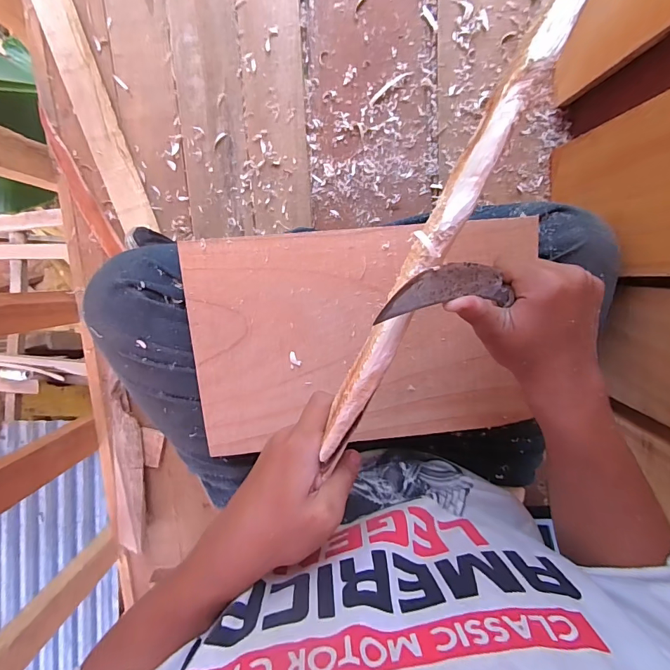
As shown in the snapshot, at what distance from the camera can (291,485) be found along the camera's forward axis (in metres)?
0.275

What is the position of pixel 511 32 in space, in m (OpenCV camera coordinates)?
(0.233, -0.399, 0.539)

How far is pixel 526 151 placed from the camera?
563 millimetres

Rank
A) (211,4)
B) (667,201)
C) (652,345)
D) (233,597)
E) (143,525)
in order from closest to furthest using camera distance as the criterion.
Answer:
(233,597), (667,201), (652,345), (211,4), (143,525)

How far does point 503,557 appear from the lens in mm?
301

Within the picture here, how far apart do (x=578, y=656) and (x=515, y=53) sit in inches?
25.33

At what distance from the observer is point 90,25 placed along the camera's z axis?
54.9cm

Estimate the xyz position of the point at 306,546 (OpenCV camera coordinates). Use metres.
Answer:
(-0.019, 0.138, 0.266)

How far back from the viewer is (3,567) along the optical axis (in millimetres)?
1499

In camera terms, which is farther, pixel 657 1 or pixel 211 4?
pixel 211 4

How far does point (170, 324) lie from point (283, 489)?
0.206 metres

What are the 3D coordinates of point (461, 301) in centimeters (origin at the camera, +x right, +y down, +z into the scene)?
(7.9, -2.1, 25.5)

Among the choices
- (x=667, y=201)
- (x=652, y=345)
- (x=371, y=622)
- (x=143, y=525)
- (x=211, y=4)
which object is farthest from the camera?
(x=143, y=525)

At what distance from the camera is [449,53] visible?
1.801 ft

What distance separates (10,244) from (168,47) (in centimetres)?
153.5

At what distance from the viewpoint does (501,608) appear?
0.815 ft

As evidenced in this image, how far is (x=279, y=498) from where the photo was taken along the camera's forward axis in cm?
27.3

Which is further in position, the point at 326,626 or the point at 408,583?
the point at 408,583

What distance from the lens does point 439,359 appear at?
0.399 metres

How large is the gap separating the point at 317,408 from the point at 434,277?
13.2cm

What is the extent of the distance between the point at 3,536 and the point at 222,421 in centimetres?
171.5

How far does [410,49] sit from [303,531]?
599mm

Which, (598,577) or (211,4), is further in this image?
(211,4)
